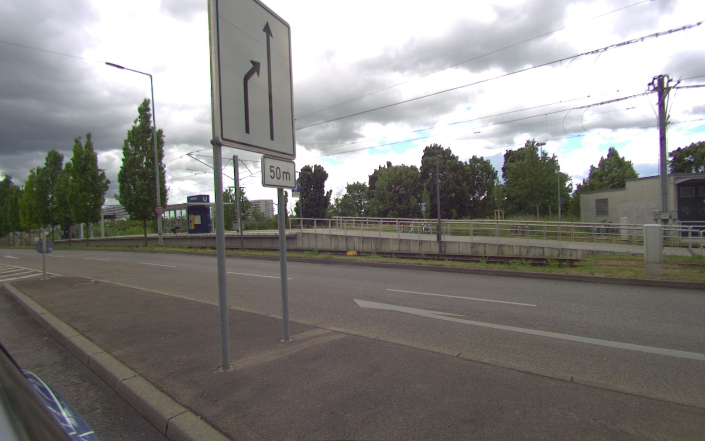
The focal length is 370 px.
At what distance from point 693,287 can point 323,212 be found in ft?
168

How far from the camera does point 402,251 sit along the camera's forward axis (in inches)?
760

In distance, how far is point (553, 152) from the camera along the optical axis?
29.8 meters

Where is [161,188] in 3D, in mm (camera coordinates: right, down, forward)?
(-13353, -2139, 26376)

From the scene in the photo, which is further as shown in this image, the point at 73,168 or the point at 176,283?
the point at 73,168

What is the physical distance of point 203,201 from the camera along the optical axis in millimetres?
34394

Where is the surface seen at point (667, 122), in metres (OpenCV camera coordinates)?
(15.54, -4.57, 17.78)

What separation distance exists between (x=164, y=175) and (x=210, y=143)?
88.5ft

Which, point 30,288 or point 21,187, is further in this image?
point 21,187

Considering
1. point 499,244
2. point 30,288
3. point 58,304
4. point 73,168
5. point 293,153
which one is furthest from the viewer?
point 73,168

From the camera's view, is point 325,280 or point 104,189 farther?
point 104,189

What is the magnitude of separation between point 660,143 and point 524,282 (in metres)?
16.9

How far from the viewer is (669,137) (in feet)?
61.8

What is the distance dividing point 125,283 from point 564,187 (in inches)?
1417

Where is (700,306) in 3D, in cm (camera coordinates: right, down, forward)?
(582, 140, 603)

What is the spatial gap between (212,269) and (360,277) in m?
5.76

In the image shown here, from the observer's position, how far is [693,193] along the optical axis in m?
22.5

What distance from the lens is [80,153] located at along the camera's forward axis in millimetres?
31838

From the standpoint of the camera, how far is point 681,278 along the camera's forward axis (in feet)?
25.8

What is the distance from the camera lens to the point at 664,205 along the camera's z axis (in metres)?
23.2

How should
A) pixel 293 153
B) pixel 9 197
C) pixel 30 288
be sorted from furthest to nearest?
pixel 9 197 → pixel 30 288 → pixel 293 153

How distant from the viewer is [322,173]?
189ft

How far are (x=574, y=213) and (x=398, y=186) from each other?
63.9 feet
